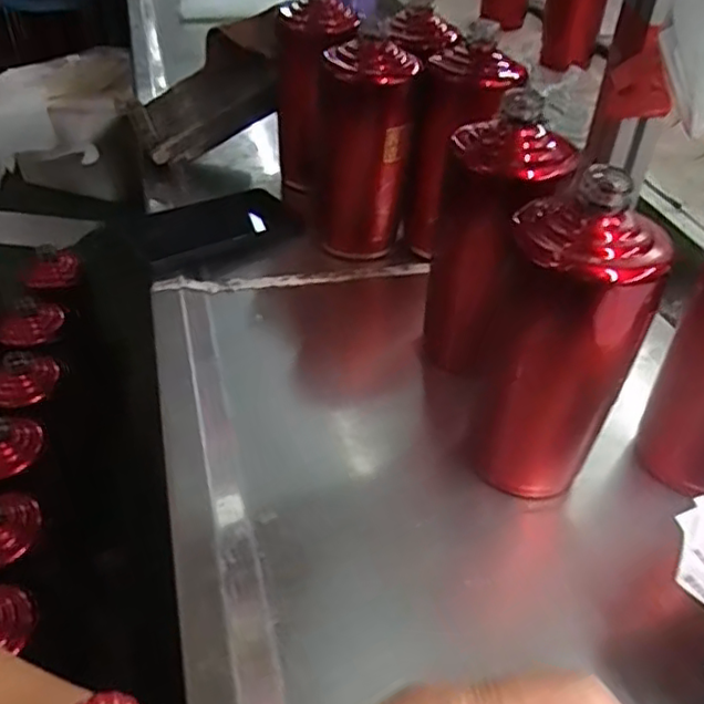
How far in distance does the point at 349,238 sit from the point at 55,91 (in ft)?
4.786

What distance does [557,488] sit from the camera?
0.435m

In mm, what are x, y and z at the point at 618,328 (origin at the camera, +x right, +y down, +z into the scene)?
(139, -12, 360)

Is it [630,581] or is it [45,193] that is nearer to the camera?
[630,581]

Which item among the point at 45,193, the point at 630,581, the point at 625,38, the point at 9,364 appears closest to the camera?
the point at 630,581

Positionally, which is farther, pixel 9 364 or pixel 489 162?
pixel 9 364

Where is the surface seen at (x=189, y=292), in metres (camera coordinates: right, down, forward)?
(-0.134, -0.049, 0.572)

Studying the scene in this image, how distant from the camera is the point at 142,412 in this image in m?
0.887

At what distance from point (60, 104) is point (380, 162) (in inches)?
56.96

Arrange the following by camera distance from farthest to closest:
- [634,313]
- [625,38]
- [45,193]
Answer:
[45,193] → [625,38] → [634,313]

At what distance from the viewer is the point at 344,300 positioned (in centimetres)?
63.4

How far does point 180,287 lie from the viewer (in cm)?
56.8

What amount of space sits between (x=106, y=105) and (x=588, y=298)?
1.694 metres

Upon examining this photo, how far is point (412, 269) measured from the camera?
2.105 ft

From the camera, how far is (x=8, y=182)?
1882mm

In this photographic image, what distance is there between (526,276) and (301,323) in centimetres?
29.7

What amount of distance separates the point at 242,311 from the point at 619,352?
1.114ft

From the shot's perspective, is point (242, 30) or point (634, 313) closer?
point (634, 313)

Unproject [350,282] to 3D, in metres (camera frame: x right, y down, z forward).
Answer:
(-0.001, -0.062, 0.620)

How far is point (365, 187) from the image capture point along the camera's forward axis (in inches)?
23.56

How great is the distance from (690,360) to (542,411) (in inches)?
3.81

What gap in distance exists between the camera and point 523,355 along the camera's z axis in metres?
0.395

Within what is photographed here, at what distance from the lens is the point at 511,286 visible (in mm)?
399
